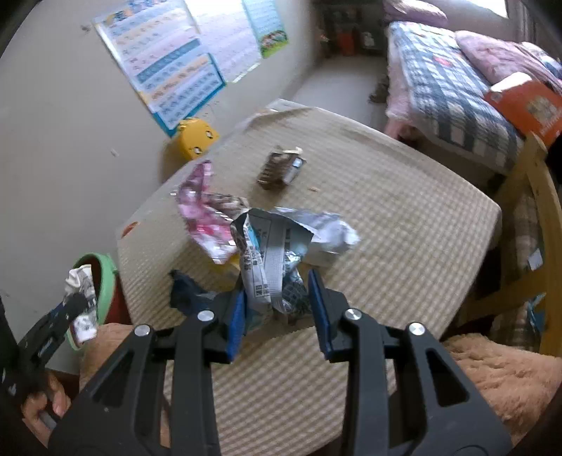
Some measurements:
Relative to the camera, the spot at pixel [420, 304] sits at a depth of 7.3 in.
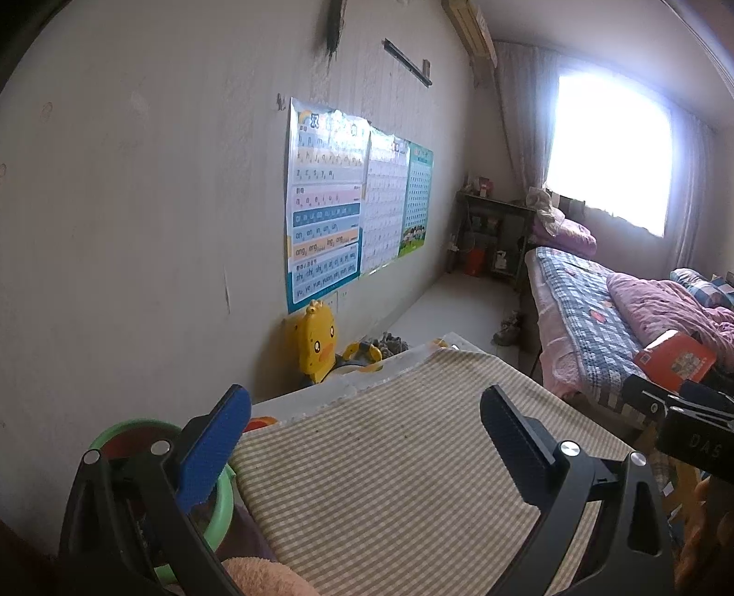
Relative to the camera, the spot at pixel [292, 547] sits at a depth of 8.2 in.
